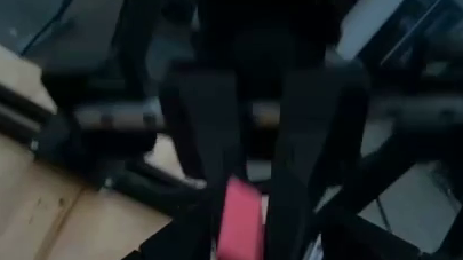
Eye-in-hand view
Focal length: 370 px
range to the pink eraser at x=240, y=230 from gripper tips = 1.7 centimeters
